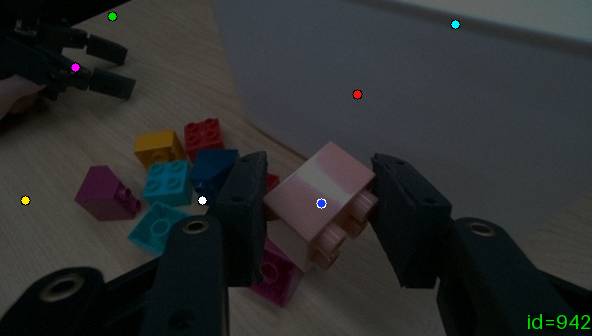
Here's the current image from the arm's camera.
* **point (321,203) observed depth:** 94 millimetres
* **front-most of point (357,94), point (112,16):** point (357,94)
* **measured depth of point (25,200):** 257 millimetres
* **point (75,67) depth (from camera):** 282 millimetres
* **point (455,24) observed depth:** 106 millimetres
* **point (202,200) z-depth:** 234 millimetres
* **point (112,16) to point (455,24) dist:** 542 millimetres
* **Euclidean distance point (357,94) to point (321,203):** 87 millimetres
